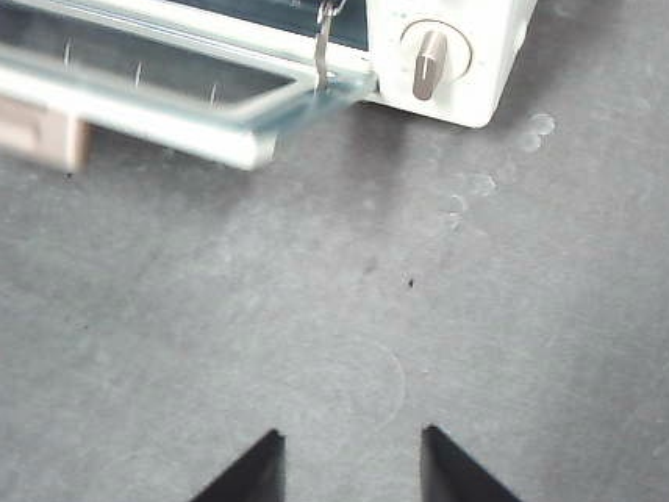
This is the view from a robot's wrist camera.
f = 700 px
Between the knobs located at (433, 58) and pixel (466, 219), the one that comes first in depth is the knobs located at (433, 58).
The bare table located at (588, 316) is at a depth of 14.4 inches.
In the real scene, the bare table located at (588, 316) and pixel (658, 174) are separated by 4.0 inches, point to point.
Measured from the camera, pixel (658, 174) is 15.9 inches away.
The camera is separated from pixel (210, 407) by 14.0 inches.
